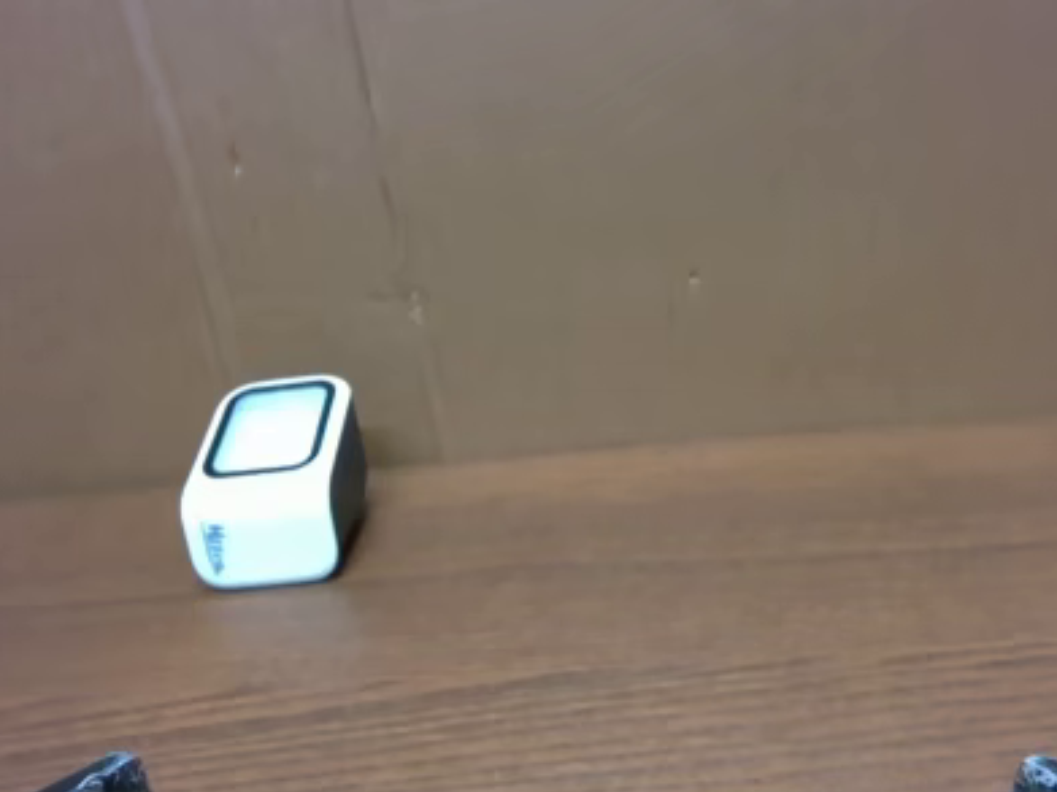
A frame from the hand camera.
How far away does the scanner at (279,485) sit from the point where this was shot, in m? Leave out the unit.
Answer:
0.499
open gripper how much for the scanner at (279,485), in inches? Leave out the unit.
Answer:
4.1
